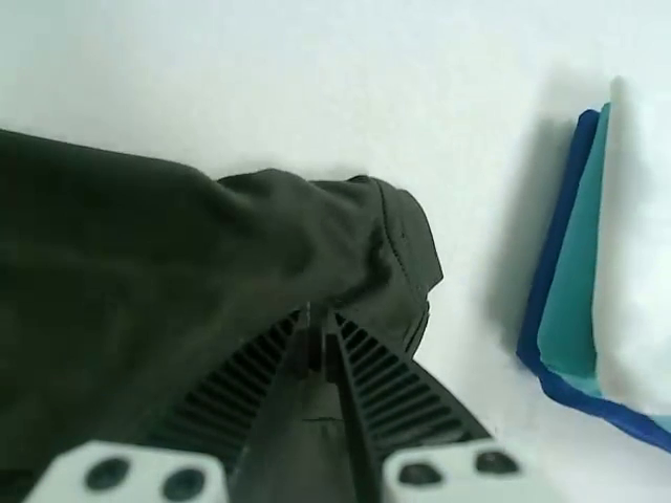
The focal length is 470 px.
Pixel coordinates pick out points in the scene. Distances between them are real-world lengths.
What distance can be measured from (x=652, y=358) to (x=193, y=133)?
0.670 feet

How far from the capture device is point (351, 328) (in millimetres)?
122

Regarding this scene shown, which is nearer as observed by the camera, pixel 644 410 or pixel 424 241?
pixel 644 410

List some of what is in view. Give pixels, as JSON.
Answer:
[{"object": "dark shirt", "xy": [158, 272]}]

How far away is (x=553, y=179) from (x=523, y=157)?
0.018 m

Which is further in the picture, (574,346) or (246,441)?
(574,346)

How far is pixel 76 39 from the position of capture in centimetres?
21.5

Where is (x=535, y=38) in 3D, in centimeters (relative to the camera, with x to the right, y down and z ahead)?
(9.5, -10.8, 23.9)

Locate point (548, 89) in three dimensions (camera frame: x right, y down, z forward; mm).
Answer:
(101, -81, 237)

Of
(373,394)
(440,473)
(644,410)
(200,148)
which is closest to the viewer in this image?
(440,473)

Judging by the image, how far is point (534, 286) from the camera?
0.217m

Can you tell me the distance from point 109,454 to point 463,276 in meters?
0.176

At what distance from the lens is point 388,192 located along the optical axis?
0.686ft

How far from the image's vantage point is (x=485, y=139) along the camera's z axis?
231 mm

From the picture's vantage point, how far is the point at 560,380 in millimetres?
197

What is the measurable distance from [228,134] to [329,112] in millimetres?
49

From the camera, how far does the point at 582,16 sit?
243mm

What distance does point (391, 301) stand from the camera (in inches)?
7.89
